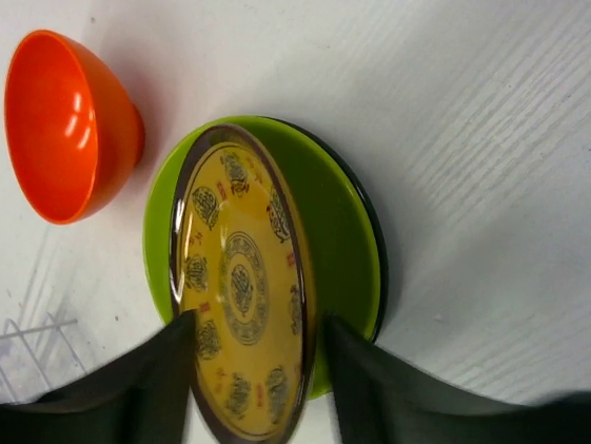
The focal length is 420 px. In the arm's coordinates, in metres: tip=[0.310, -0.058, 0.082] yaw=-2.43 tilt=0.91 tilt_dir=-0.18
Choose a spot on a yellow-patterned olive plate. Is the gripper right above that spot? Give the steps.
Yellow-patterned olive plate: pixel (240, 269)
Spot straight below the gripper: (264, 307)
Offset right in the picture ≈ -0.017 m
Offset up in the picture ≈ 0.011 m
Picture right, in the arm's axes = (cos(yaw), sin(yaw)) = (cos(-2.43), sin(-2.43)) = (-0.757, -0.653)
Picture up, in the arm's axes = (-sin(yaw), cos(yaw)) = (0.653, -0.757)
Move = offset right × picture right + offset up × picture up = -0.017 × (-0.757, -0.653) + 0.011 × (0.653, -0.757) = (0.020, 0.003) m
New position = tip + move = (0.310, -0.058) + (0.020, 0.003) = (0.330, -0.055) m
Distance to move = √(0.020² + 0.003²) = 0.02022 m
Lined up (within 0.02 m)? 0.02022 ≥ 0.02, so no
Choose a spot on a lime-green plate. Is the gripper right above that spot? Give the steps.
Lime-green plate: pixel (346, 243)
Spot straight below the gripper: (264, 307)
Offset right in the picture ≈ 0.009 m
Offset up in the picture ≈ 0.019 m
Picture right, in the arm's axes = (cos(yaw), sin(yaw)) = (cos(-2.43), sin(-2.43)) = (-0.757, -0.653)
Picture up, in the arm's axes = (-sin(yaw), cos(yaw)) = (0.653, -0.757)
Move = offset right × picture right + offset up × picture up = 0.009 × (-0.757, -0.653) + 0.019 × (0.653, -0.757) = (0.006, -0.020) m
New position = tip + move = (0.310, -0.058) + (0.006, -0.020) = (0.316, -0.078) m
Distance to move = √(0.006² + (-0.020)²) = 0.021 m
Lined up (within 0.02 m)? 0.021 ≥ 0.02, so no
